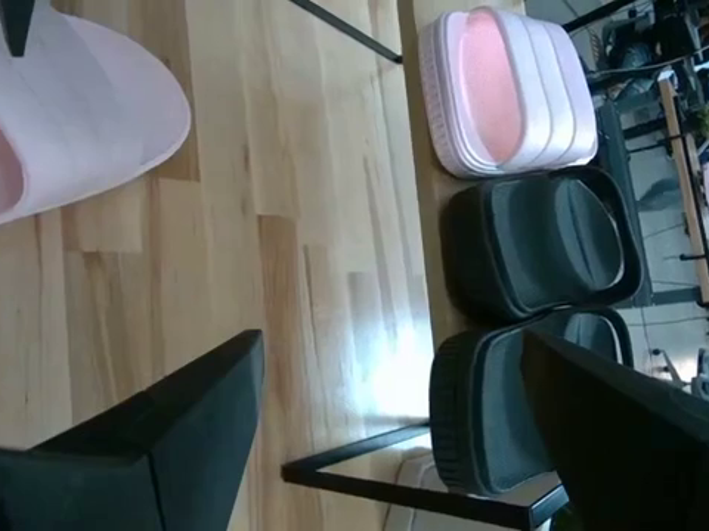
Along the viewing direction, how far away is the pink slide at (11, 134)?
0.188m
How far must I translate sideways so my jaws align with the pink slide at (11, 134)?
0.148m to the left
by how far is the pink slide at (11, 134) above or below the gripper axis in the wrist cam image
0.038m up
